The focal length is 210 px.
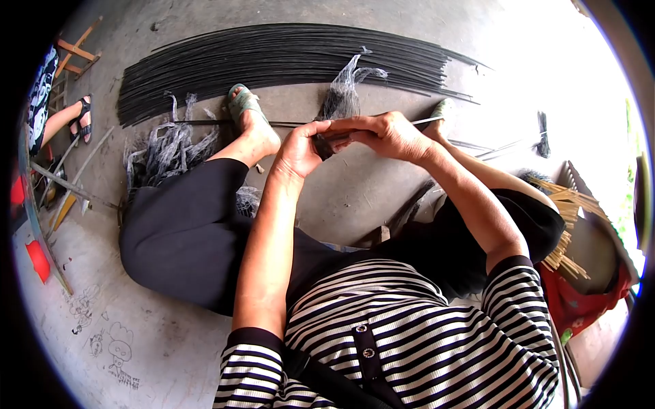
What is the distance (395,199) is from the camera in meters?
0.65

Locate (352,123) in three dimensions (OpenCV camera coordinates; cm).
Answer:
(3.4, -11.7, 29.0)

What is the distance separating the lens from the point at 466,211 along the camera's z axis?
273mm

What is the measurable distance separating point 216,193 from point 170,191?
0.291ft

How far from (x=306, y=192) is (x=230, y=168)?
281 mm

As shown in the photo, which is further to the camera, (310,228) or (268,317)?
(310,228)

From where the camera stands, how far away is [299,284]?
1.126 ft

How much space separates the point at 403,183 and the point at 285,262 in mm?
469

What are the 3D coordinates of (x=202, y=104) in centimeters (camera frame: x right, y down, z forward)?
(-38.2, -30.1, 49.7)

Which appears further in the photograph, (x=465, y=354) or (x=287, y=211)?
(x=287, y=211)

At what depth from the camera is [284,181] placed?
32.5cm

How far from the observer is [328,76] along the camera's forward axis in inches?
19.58

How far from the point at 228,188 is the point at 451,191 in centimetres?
39.6

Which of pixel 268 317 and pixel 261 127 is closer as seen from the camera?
pixel 268 317

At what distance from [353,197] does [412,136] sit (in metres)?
0.37

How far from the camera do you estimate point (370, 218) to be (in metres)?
0.67

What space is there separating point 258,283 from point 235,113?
441 mm

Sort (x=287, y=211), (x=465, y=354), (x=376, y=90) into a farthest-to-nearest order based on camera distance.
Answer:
(x=376, y=90) > (x=287, y=211) > (x=465, y=354)

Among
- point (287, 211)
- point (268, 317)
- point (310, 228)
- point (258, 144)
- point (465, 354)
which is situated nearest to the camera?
point (465, 354)

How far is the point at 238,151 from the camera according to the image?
0.42 m

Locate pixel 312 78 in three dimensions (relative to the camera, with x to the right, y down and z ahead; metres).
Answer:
(-0.045, -0.341, 0.497)

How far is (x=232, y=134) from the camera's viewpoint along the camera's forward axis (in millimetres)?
524

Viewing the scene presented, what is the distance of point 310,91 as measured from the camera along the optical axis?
0.51m
